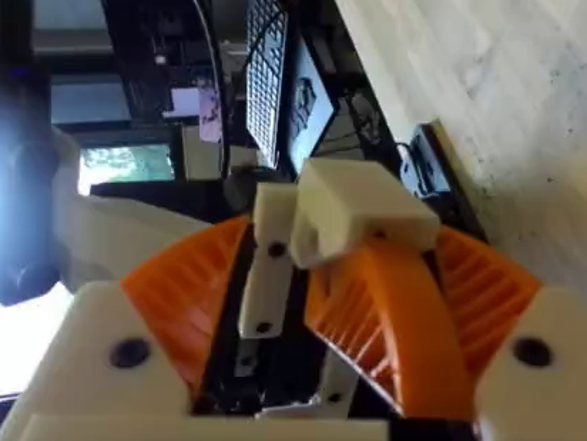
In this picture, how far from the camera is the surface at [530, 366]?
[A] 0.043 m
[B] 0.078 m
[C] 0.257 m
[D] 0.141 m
D
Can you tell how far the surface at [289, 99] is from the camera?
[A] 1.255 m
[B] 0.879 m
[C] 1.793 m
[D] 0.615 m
B
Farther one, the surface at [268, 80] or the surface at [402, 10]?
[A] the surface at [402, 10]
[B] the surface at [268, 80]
B
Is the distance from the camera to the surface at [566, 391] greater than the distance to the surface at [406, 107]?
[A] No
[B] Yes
A
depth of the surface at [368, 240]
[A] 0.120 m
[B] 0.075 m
A
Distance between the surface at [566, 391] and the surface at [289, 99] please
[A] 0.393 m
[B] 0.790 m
B
